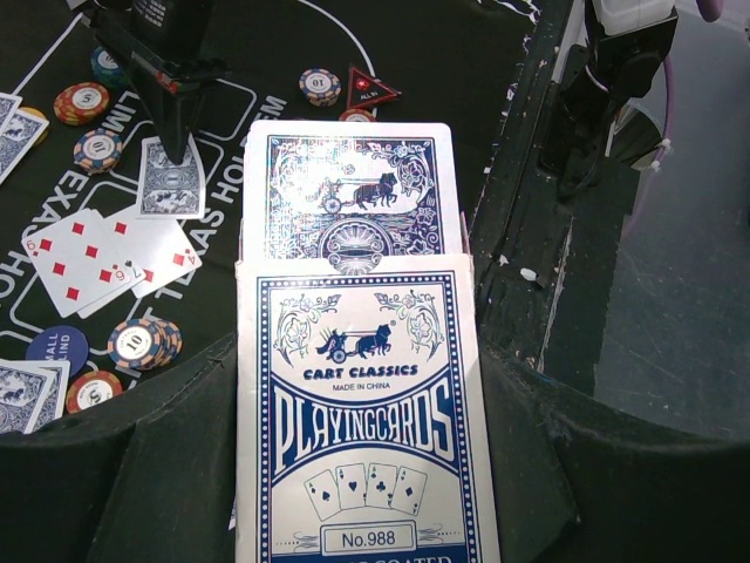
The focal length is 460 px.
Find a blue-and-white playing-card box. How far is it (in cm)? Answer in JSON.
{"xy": [363, 456], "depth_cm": 11.1}
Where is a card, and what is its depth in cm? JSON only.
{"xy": [170, 188], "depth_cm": 44.2}
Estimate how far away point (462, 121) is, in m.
0.516
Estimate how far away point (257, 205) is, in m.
0.136
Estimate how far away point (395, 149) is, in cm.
14.5
